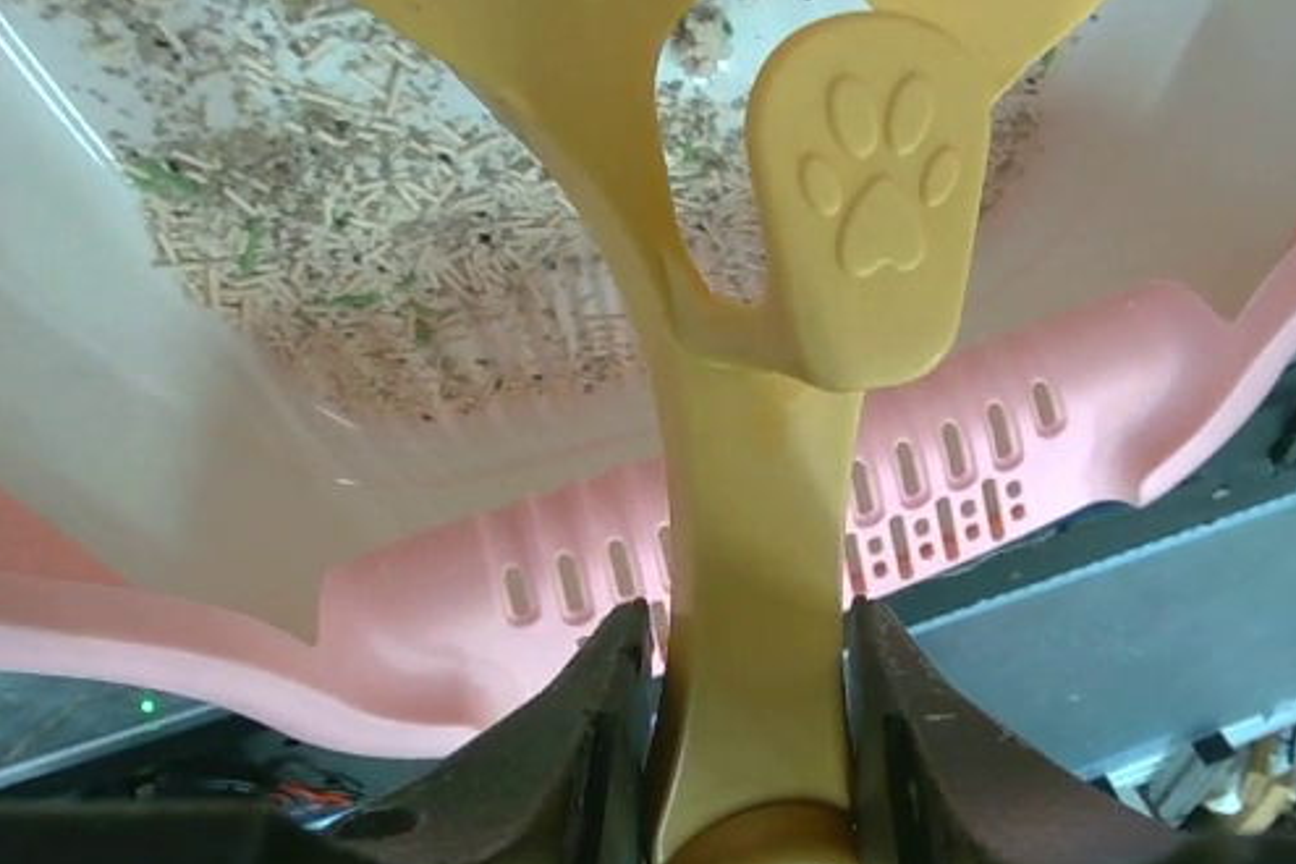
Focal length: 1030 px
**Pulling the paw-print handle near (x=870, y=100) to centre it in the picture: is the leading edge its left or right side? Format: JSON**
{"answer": "left"}

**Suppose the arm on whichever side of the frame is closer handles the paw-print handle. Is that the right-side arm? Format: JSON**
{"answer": "yes"}

